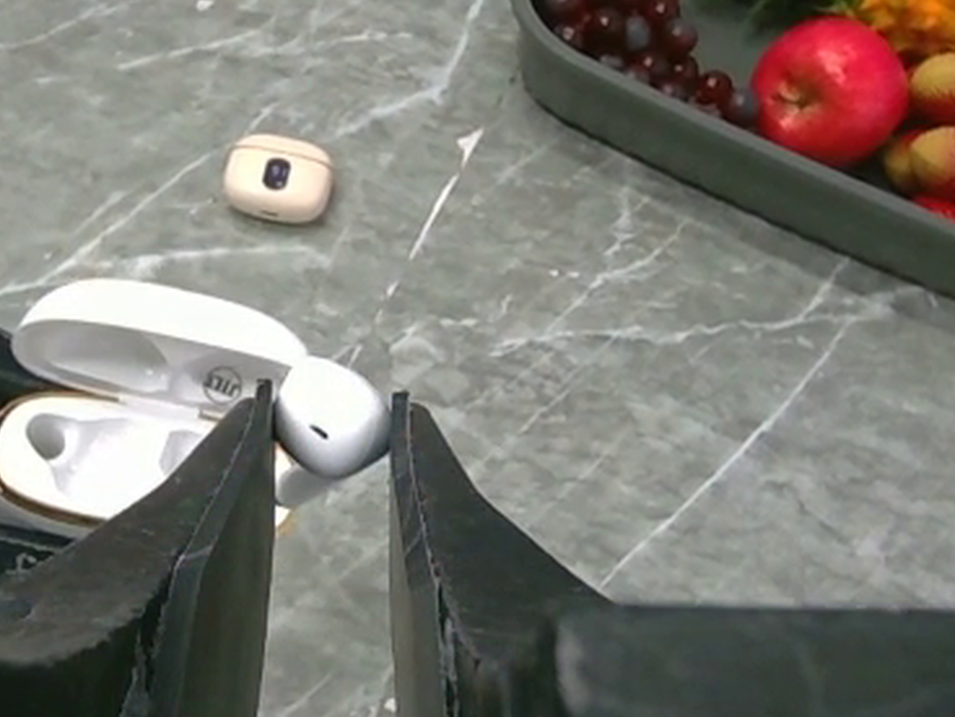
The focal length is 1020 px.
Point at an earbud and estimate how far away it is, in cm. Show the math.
Location: (328, 409)
Endpoints: (333, 364), (333, 481)
Apparent span = 481 - 364 = 117 px
Actual span ≈ 1.6 cm
Distance from the camera = focal length × actual span / apparent span = 1020 × 1.6 / 117 = 13.9 cm
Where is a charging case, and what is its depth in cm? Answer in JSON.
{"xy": [149, 364], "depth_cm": 17.9}
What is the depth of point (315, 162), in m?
0.51
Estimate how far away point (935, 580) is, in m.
0.46
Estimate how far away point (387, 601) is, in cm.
42.9
